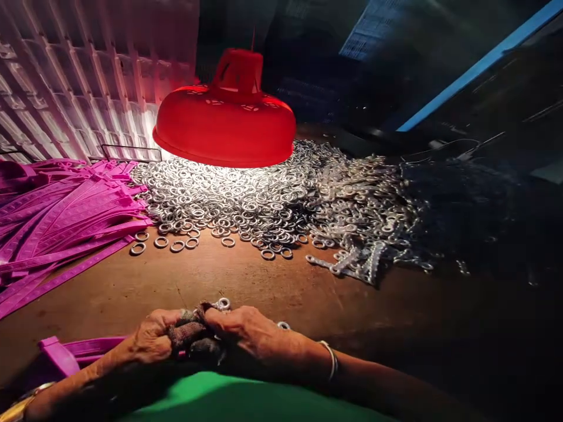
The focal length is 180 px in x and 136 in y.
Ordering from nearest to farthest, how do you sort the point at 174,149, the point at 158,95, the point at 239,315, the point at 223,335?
the point at 223,335
the point at 239,315
the point at 174,149
the point at 158,95

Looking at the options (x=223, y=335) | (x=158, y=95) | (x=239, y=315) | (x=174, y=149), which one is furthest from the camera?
(x=158, y=95)

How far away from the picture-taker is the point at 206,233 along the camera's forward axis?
39.0 centimetres

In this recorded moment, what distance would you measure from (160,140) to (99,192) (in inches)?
8.48

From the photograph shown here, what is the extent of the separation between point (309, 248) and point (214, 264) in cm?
23.7

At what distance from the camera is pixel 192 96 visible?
0.785 ft

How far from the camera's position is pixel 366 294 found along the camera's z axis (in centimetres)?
45.5

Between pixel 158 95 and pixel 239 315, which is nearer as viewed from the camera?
pixel 239 315

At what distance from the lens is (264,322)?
232mm

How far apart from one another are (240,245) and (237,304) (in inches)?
5.77

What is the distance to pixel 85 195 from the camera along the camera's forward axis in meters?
0.259

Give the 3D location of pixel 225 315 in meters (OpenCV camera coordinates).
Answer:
(-0.069, 0.172, 0.217)

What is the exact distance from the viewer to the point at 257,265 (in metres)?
0.391

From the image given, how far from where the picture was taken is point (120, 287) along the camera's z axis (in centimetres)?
25.0

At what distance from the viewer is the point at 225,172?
0.483 metres

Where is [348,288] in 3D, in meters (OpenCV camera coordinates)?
(0.126, 0.214, 0.449)

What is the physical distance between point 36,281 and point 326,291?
1.749 ft

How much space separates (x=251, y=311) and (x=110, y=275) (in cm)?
26.3

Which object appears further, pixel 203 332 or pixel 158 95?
pixel 158 95

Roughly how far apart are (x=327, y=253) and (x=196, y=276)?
31.6cm

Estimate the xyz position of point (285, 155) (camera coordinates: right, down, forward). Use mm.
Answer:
(2, -134, 352)

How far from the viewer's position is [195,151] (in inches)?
9.69

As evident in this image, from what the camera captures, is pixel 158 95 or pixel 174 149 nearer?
pixel 174 149
